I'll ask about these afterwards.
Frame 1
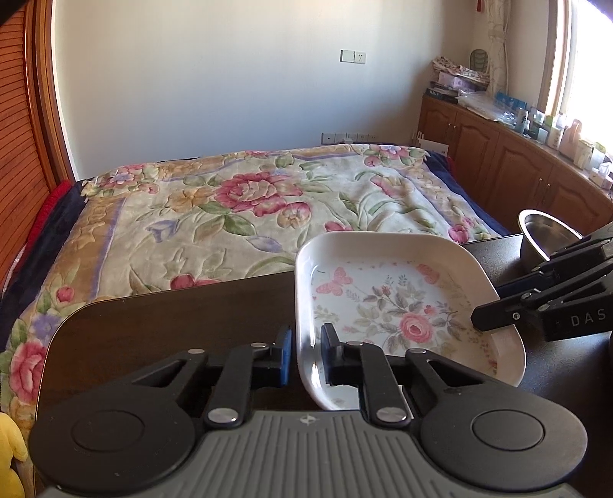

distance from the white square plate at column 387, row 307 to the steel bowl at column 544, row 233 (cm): 21.6
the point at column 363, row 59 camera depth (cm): 149.6
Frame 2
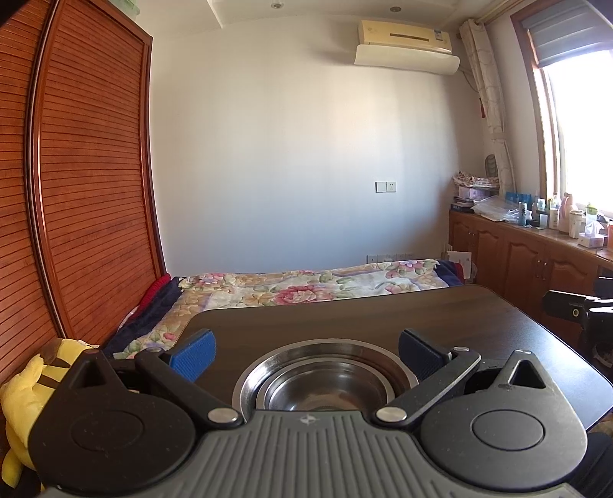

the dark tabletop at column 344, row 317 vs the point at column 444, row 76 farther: point at column 444, row 76
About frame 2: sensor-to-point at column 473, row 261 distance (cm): 197.1
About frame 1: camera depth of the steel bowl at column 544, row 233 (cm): 23.2
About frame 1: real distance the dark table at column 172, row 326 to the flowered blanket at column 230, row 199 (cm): 70.0
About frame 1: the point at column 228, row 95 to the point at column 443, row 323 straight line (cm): 178.7
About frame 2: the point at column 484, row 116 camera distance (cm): 190.3
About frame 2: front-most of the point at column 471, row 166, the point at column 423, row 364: point at column 423, row 364
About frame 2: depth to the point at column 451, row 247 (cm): 230.7
